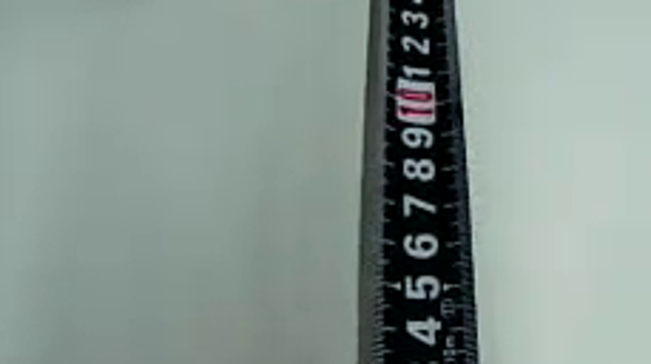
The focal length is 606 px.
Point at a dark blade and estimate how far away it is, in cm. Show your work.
Position in the image: (427, 154)
Edge pixels: (366, 179), (465, 173)
Size in pixels = sqrt((465 - 366)^2 + (179 - 173)^2) = 99 px
True size: about 2.4 cm
Depth = focal length * true size / size in pixels = 606 * 2.4 / 99 = 14.7 cm
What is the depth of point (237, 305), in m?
0.146
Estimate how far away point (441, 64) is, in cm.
16.0
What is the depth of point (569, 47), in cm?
17.6
